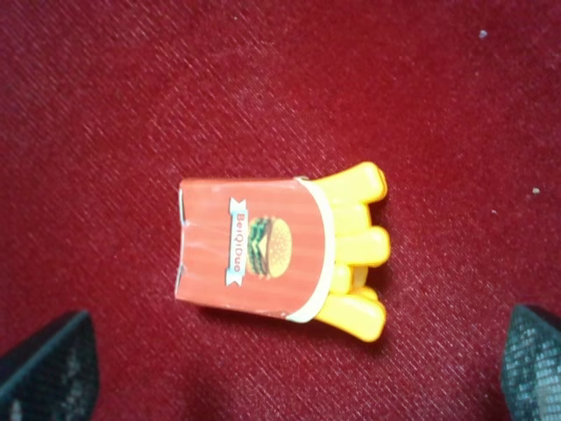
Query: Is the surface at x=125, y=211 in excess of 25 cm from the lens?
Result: no
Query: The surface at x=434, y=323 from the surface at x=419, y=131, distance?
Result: About 6.6 cm, straight-line.
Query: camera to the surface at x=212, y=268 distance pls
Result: The surface at x=212, y=268 sits about 16.0 cm away.
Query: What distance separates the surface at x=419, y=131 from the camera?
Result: 18.2 cm, roughly.
